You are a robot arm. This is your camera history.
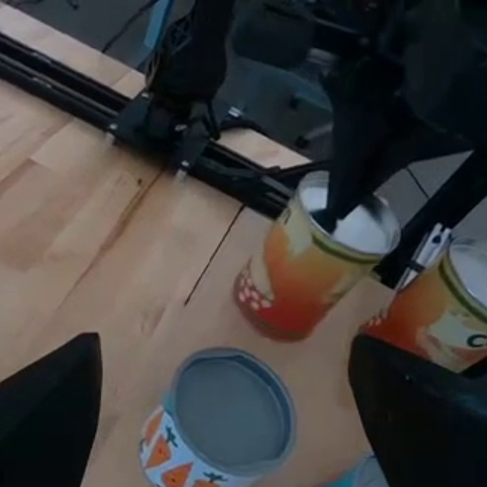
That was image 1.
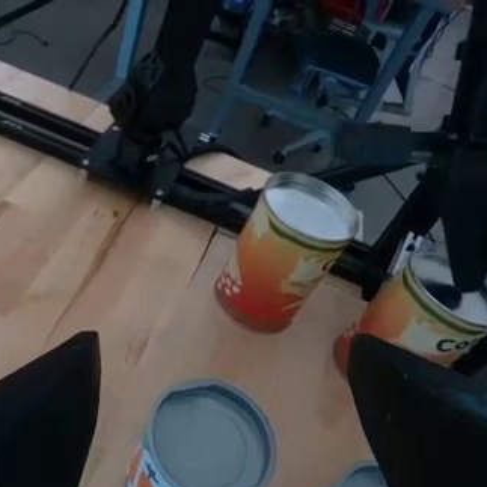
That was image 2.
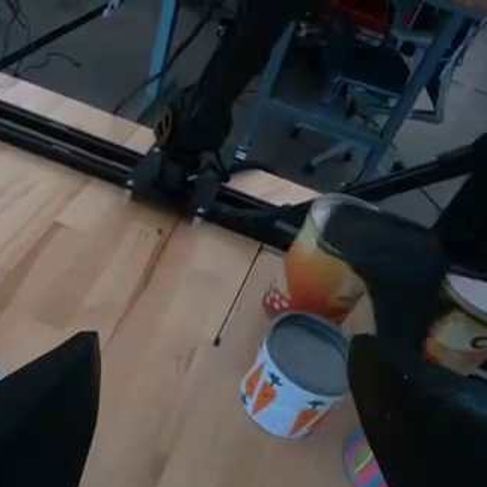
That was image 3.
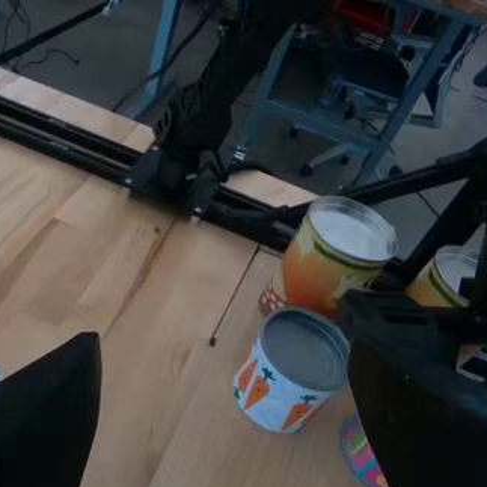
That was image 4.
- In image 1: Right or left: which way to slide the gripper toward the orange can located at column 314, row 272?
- Right.
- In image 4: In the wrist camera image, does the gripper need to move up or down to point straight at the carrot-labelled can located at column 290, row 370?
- Down.
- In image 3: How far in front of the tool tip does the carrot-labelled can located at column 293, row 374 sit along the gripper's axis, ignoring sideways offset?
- Roughly 0.163 m.
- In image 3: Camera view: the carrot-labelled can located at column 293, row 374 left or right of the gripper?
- Right.
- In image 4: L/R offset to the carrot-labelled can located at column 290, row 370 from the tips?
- 0.052 m right.
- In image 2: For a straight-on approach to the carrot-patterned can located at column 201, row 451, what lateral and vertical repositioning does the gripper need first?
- 0.004 m left and 0.106 m down.
